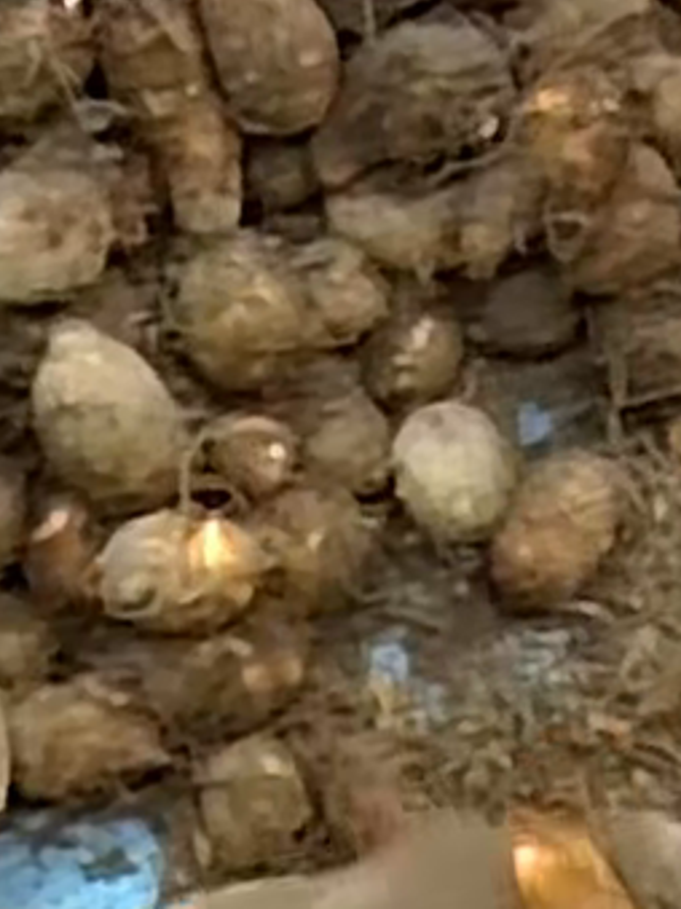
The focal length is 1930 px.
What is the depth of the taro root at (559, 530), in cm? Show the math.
Edge pixels: (595, 453), (522, 610)
Physical size ≈ 5.1 cm
Size in the image = sqrt((595 - 522)^2 + (610 - 453)^2) = 173 px
Distance from the camera = focal length * physical size / size in the image = 1930 * 5.1 / 173 = 56.9 cm
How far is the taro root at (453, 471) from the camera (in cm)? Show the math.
Edge pixels: (453, 400), (453, 543)
Physical size ≈ 4.3 cm
Size in the image = 543 - 400 = 143 px
Distance from the camera = focal length * physical size / size in the image = 1930 * 4.3 / 143 = 58.0 cm
